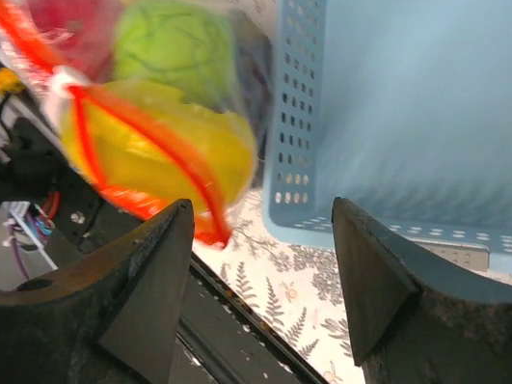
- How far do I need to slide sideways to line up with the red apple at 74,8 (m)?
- 0.101 metres left
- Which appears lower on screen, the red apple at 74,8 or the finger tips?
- the finger tips
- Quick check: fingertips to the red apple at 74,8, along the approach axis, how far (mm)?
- 121 millimetres
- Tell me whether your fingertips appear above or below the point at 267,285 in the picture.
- above
